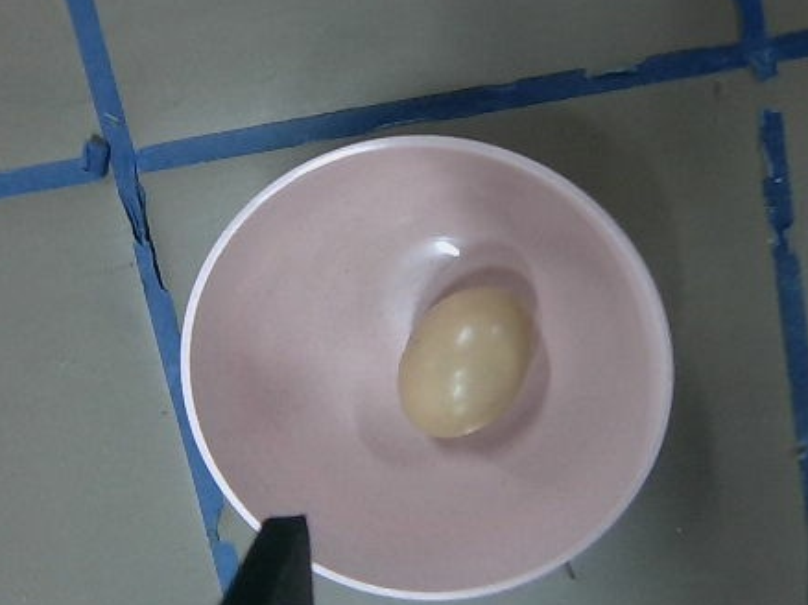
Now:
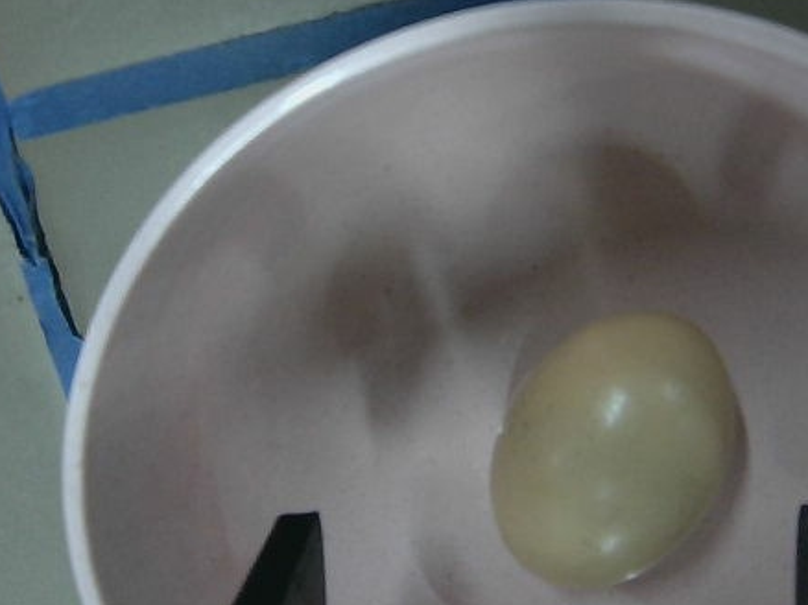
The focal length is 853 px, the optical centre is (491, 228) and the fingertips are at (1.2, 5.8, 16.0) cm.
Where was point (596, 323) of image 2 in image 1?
[457, 291]
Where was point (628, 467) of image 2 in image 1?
[469, 366]
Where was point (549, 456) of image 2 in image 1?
[428, 359]
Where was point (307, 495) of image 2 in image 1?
[296, 383]
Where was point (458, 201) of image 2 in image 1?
[388, 222]
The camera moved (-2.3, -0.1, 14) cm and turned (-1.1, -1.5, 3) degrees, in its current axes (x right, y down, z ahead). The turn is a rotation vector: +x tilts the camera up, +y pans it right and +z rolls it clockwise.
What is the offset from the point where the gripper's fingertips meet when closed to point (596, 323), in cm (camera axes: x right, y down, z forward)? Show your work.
In image 1: (457, 291)
Lens distortion: small
Corrected for the turn = (457, 291) rotated by (1.1, 1.5, -3) degrees = (482, 276)
Disparity in x = 482 − 596 = -114 px
Pixels from centre = 482 − 491 = -9 px
Depth = (focal length × move right − pixels from centre × move ahead) / disparity = (853 × (-2.3) − (-9) × 14) / (-114) = (-1961.9 − (-126)) / (-114) = -1835.9 / (-114) = 16.1 cm
Right of the camera = (x − centre x) × depth / focal length = (596 − 491) × 16.1 / 853 = 2.0 cm
Down from the camera = (y − centre y) × depth / focal length = (323 − 228) × 16.1 / 853 = 1.8 cm
From the fingertips = (right, down, depth) − fingertips = (2.0, 1.8, 16.1) − (1.2, 5.8, 16.0) = (0.8, -4.0, 0.1) cm
Between the fingers? no
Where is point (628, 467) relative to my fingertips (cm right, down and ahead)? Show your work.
In image 1: (469, 366)
Lens distortion: small
Corrected for the turn = (469, 366) rotated by (1.1, 1.5, -3) degrees = (498, 350)
Disparity in x = 498 − 628 = -130 px
Pixels from centre = 498 − 491 = 7 px
Depth = (focal length × move right − pixels from centre × move ahead) / disparity = (853 × (-2.3) − 7 × 14) / (-130) = (-1961.9 − 98) / (-130) = -2059.9 / (-130) = 15.8 cm
Right of the camera = (x − centre x) × depth / focal length = (628 − 491) × 15.8 / 853 = 2.5 cm
Down from the camera = (y − centre y) × depth / focal length = (467 − 228) × 15.8 / 853 = 4.4 cm
From the fingertips = (right, down, depth) − fingertips = (2.5, 4.4, 15.8) − (1.2, 5.8, 16.0) = (1.3, -1.4, -0.2) cm
Between the fingers? maybe
